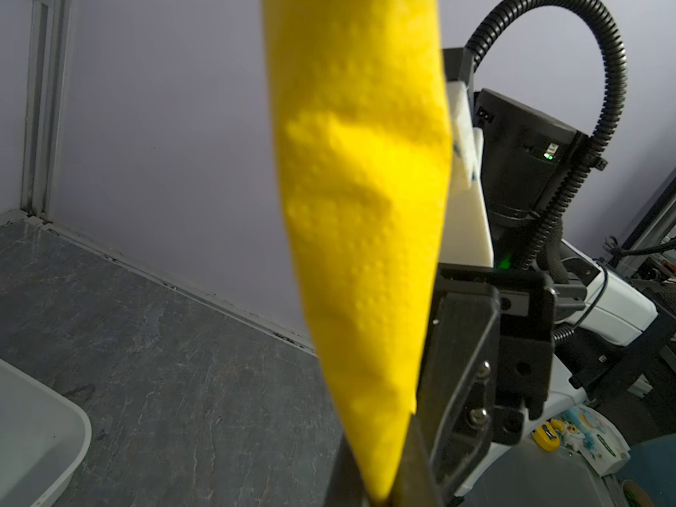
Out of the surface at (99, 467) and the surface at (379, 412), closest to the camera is the surface at (379, 412).
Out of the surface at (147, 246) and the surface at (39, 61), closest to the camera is the surface at (39, 61).
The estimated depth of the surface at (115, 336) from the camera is 0.612 metres.
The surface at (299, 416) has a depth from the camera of 0.628 metres.
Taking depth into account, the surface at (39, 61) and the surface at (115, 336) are 0.432 metres apart.
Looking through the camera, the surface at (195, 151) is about 0.674 metres away.
